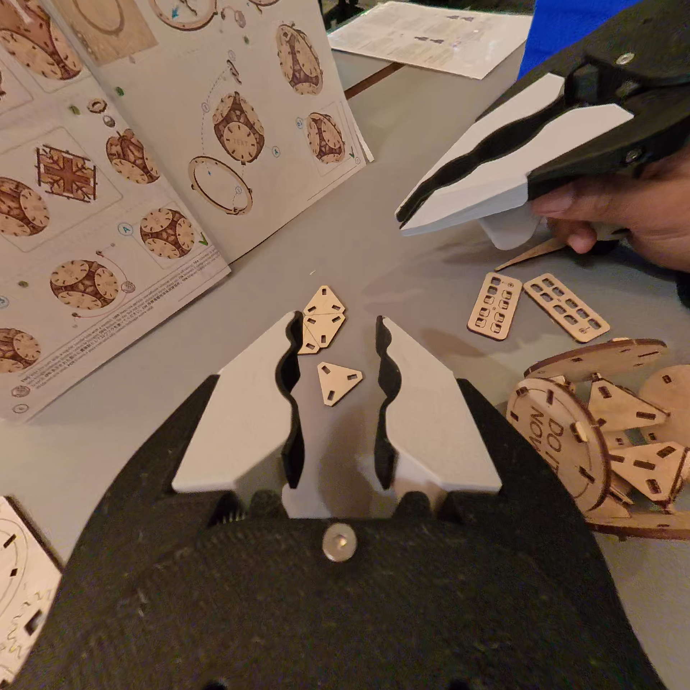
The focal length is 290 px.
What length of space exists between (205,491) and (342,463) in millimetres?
107

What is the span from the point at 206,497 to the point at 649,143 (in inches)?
7.56

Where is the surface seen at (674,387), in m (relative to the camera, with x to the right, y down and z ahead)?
(0.146, 0.019, 0.128)

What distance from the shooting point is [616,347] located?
11.4 cm

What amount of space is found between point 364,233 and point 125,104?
16.8cm

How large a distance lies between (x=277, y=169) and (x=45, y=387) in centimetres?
22.4

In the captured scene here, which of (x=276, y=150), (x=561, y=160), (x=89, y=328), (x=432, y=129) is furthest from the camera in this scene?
(x=432, y=129)

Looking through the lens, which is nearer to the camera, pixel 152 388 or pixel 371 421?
pixel 371 421

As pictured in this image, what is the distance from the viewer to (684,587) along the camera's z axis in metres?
0.124

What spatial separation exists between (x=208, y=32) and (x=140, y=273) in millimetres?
155

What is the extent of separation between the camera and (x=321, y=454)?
162 millimetres

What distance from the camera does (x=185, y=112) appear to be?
7.21 inches

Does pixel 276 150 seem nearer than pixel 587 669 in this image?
No

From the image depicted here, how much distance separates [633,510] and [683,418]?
0.165 ft

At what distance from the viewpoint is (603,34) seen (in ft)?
0.458

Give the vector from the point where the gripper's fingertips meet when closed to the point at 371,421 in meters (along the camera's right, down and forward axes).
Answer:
(0.015, 0.059, 0.016)

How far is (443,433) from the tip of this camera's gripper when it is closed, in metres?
0.090

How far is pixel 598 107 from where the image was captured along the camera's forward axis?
12.7cm

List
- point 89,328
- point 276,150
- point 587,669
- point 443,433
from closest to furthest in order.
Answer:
1. point 587,669
2. point 443,433
3. point 89,328
4. point 276,150

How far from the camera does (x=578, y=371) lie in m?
0.138

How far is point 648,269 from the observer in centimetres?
20.5

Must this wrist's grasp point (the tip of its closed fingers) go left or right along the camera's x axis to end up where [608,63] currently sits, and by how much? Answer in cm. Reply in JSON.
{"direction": "right", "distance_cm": 11.9}

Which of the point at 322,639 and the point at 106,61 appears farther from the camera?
the point at 106,61

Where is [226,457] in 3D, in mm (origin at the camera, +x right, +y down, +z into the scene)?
(-28, 27, 68)

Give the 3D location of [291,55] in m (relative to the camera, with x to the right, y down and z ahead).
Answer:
(-0.040, -0.217, 0.218)

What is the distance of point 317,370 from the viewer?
0.616ft

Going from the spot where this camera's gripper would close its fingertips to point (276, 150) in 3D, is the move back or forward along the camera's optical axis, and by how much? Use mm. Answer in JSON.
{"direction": "forward", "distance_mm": 80}
